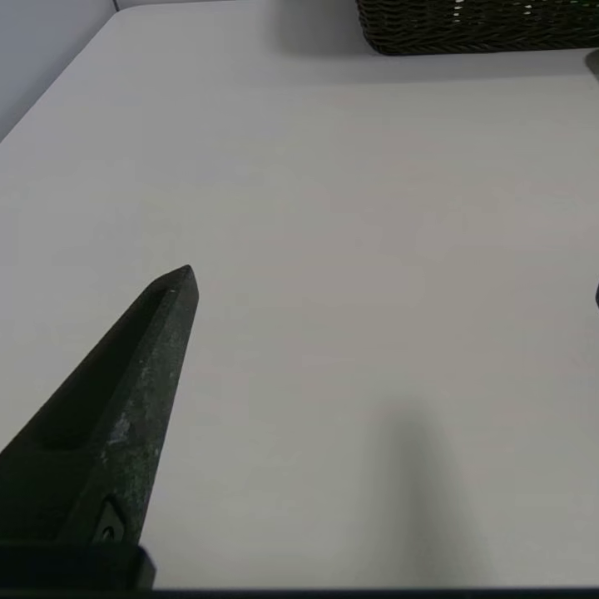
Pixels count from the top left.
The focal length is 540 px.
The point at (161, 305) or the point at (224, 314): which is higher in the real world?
the point at (161, 305)

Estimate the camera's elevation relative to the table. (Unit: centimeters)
~18.3 cm

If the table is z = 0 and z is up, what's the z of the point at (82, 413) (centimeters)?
~11.7 cm

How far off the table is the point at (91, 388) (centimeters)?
~11.6 cm

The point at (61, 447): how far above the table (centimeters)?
~11.8 cm

